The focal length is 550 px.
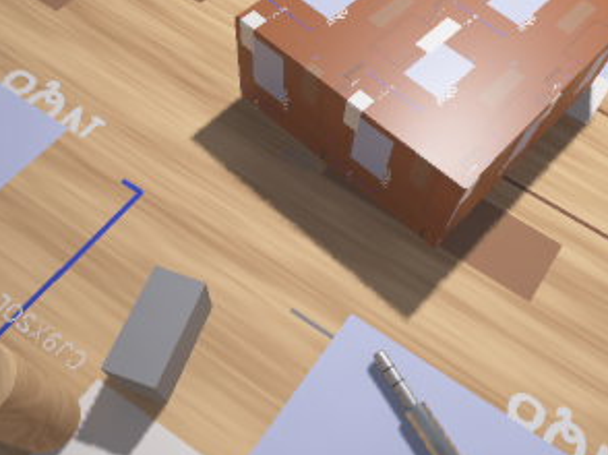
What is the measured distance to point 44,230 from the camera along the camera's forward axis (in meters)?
0.28

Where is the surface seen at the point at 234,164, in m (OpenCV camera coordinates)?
(-0.036, -0.032, 0.307)

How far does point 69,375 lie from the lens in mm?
244

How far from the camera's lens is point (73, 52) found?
34.1 centimetres

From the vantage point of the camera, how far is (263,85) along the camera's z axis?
0.31 metres

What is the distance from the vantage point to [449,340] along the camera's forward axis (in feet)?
0.85

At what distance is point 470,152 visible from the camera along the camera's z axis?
0.25m

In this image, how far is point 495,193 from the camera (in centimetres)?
30.5

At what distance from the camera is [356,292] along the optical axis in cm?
27.1

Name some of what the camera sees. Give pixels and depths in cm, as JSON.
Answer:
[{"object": "plug", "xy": [422, 420], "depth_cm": 22.9}, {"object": "block", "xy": [160, 334], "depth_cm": 22.8}, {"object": "box", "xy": [429, 54], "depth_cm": 28.0}]
